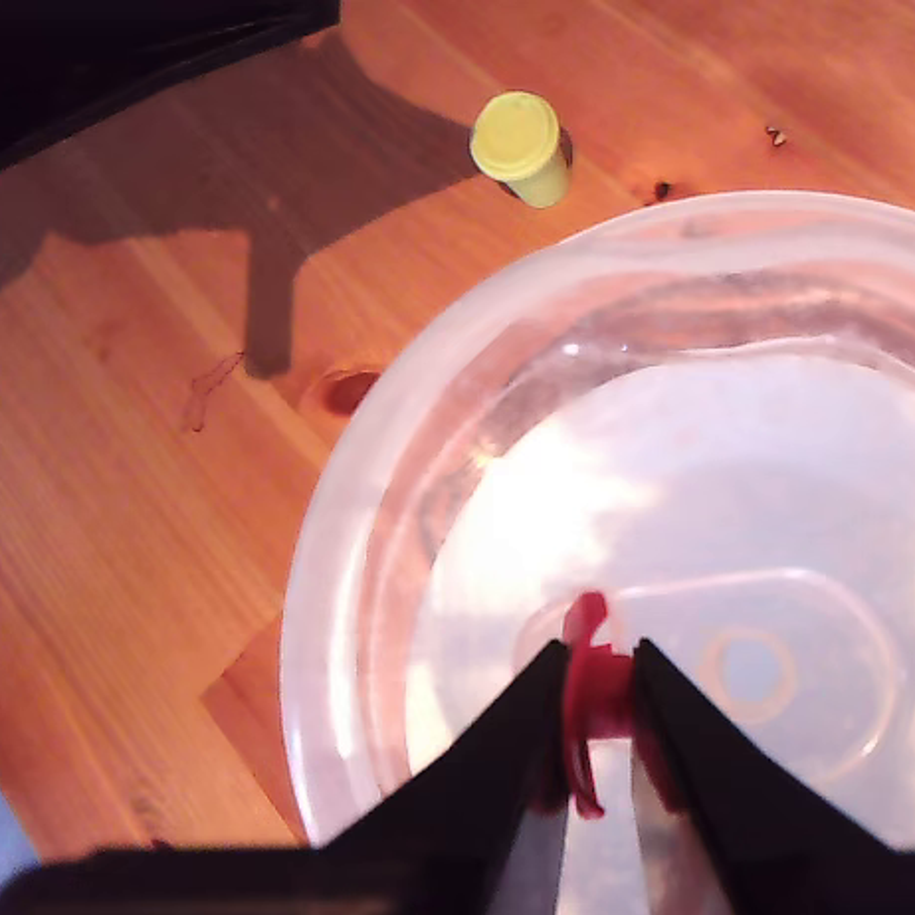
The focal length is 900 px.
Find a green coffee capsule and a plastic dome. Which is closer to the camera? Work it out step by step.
Green coffee capsule: at (519, 149), depth: about 29.7 cm
Plastic dome: at (791, 515), depth: about 19.8 cm
Comparison: 19.8 < 29.7
Answer: plastic dome
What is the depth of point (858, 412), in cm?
19.3
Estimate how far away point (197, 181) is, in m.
0.375
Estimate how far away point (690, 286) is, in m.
0.199
